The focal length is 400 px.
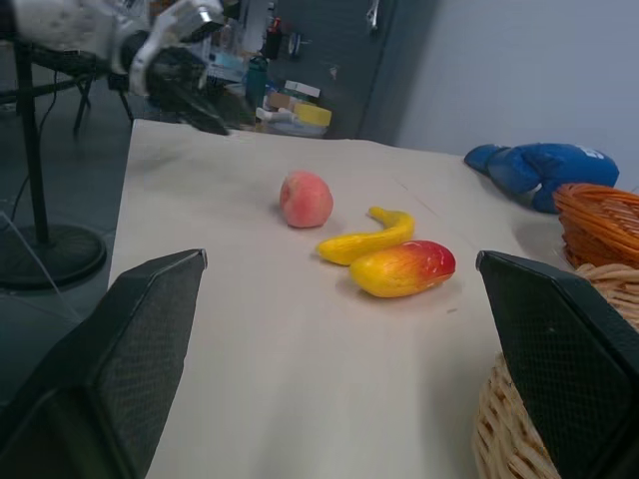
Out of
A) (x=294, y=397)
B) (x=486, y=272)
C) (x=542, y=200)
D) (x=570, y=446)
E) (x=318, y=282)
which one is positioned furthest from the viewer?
(x=542, y=200)

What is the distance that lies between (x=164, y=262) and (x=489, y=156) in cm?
80.7

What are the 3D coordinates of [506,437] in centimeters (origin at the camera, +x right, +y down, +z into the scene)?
(9.2, 9.7, 18.9)

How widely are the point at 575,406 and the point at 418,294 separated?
1.022ft

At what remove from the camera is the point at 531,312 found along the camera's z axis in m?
0.078

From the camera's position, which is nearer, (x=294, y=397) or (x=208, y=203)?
(x=294, y=397)

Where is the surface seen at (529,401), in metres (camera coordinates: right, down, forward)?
(0.042, 0.033, 0.078)

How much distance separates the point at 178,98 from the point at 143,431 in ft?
1.262

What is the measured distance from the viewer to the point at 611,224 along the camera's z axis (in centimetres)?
41.2

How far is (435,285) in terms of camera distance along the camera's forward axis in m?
0.391

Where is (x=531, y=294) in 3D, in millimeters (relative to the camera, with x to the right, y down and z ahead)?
(43, 12, 79)

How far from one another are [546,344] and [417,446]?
18.8cm

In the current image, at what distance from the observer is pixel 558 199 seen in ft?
1.612

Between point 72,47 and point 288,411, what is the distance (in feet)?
1.304

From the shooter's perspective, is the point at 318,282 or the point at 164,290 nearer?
the point at 164,290

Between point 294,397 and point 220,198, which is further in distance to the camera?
point 220,198

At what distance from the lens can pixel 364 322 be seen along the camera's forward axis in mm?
321

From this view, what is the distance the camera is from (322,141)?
75.2 centimetres

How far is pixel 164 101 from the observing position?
0.402 metres

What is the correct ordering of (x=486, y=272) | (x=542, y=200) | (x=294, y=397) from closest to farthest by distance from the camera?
(x=486, y=272)
(x=294, y=397)
(x=542, y=200)

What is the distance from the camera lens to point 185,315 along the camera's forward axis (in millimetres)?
86

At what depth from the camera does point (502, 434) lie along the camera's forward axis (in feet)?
0.629

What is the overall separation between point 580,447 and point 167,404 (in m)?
0.072
